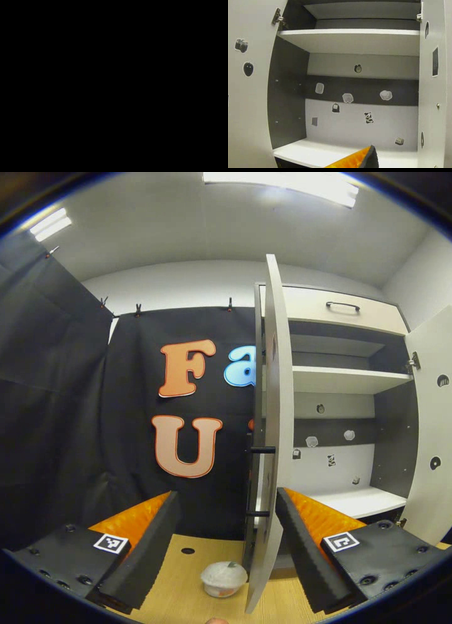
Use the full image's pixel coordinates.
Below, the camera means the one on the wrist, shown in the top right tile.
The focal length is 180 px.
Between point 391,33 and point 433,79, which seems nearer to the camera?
point 433,79

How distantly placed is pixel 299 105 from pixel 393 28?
0.57 meters

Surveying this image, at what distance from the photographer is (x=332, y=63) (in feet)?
2.68

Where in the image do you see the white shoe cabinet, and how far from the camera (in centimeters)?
(355,40), 55.9 centimeters

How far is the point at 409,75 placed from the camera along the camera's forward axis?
720mm

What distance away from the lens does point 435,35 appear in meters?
0.22

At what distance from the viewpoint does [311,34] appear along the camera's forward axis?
546 mm

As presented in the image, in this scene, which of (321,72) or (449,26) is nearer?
(449,26)

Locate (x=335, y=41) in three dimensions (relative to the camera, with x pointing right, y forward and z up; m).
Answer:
(-0.023, 0.610, 0.164)

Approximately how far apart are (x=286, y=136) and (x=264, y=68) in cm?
31.1

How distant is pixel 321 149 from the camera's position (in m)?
0.67

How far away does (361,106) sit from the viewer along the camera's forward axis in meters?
0.77

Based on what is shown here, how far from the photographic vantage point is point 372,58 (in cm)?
77.1

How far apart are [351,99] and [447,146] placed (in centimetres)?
63.0

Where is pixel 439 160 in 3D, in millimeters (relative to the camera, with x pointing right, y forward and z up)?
(108, 172, -112)

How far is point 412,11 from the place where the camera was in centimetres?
60.8

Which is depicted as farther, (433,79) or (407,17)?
(407,17)

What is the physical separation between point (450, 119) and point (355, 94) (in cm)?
62.5
